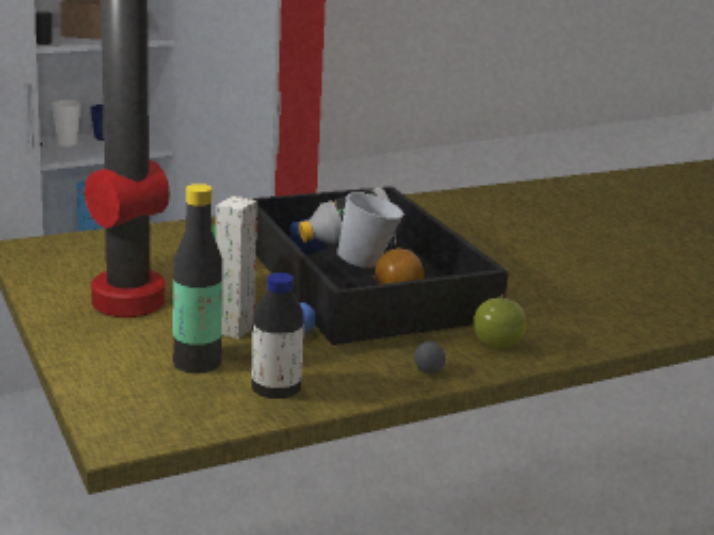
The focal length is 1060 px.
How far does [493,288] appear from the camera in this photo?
1486 mm

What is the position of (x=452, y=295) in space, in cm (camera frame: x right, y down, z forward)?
(13.1, 3.7, 146.2)

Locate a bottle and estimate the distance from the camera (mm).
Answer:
(278, 339), 1248 mm

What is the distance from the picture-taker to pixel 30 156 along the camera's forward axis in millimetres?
2690

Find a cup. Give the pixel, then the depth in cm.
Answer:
(367, 229), 150.6 cm

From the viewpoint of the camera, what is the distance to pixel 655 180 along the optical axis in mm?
2173

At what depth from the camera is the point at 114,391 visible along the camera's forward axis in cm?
127.4

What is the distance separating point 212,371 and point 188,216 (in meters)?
0.201

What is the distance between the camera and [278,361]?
1.259 metres

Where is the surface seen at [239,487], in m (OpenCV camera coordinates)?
(-0.279, 0.518, 2.575)

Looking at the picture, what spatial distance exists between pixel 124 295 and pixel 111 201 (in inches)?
5.27

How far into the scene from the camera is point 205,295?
1.286 metres

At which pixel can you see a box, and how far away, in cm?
(237,263), 137.4 cm

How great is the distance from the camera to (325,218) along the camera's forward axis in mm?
1588

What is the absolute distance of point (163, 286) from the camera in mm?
1479
